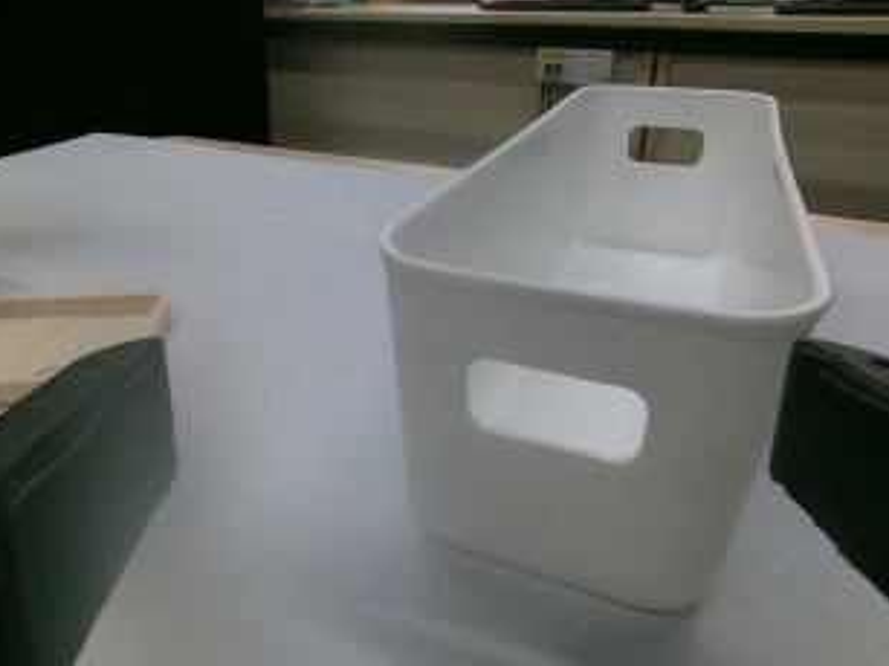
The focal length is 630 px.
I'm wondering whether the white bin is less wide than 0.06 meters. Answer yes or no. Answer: no
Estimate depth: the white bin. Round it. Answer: ~0.37 meters
